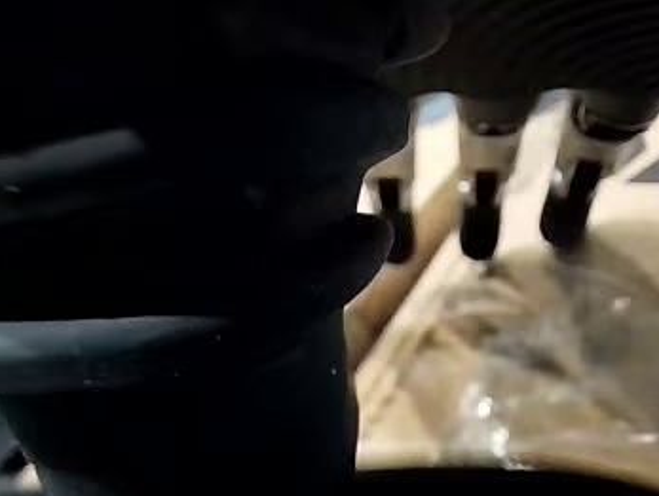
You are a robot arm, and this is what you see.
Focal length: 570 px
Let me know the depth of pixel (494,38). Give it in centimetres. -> Pixel (494,38) sits about 8.4 cm away.
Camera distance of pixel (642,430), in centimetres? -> Pixel (642,430) sits about 9.8 cm away.
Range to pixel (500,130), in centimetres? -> It's roughly 12.7 cm from the lens.
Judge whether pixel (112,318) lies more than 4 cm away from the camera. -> yes
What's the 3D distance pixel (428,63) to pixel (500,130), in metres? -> Roughly 0.040 m in a straight line.
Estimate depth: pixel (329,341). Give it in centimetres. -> Roughly 7.4 cm from the viewpoint.
